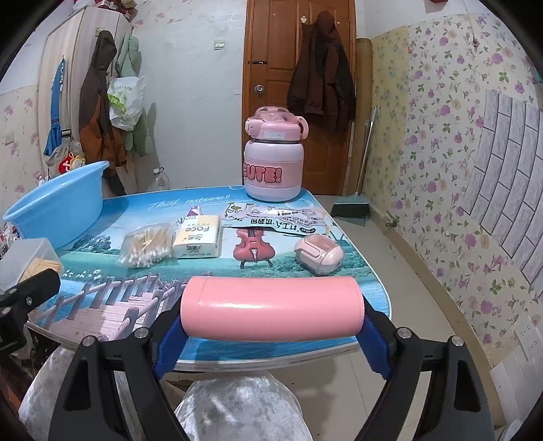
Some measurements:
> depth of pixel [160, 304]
approximately 153 millimeters
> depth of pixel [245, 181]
approximately 352 millimeters
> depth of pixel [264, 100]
approximately 1347 millimeters
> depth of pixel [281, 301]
approximately 87 millimeters
